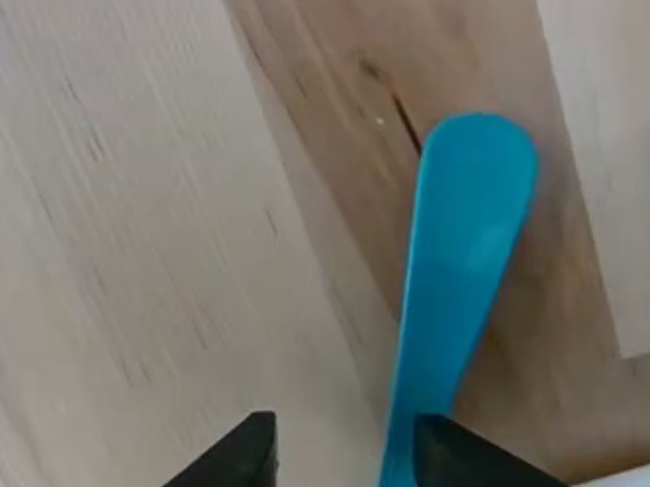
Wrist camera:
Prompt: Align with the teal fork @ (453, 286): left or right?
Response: right

